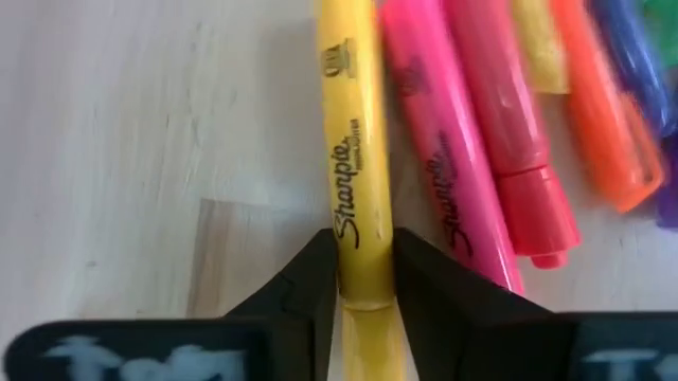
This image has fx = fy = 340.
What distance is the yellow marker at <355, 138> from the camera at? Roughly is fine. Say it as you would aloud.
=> Ninety-one millimetres
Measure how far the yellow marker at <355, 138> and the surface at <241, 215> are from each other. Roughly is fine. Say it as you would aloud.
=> Forty-one millimetres
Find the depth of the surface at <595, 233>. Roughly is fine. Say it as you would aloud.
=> Ninety-seven millimetres
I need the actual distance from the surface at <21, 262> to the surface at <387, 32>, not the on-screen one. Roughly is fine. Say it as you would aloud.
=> One hundred thirty-one millimetres
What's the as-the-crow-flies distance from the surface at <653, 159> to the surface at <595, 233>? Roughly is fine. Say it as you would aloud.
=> Twenty-six millimetres
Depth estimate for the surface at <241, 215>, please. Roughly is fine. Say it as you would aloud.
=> One hundred two millimetres
